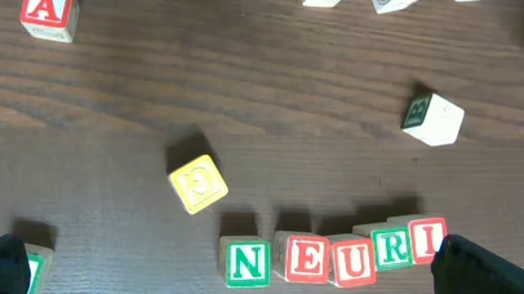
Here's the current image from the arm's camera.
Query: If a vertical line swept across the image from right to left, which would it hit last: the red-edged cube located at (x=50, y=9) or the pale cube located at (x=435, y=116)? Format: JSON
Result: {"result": "the red-edged cube"}
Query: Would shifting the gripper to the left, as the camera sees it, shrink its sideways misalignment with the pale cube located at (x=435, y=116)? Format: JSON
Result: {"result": "no"}
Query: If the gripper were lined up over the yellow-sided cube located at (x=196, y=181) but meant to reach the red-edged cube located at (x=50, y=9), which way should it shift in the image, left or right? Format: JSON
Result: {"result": "left"}
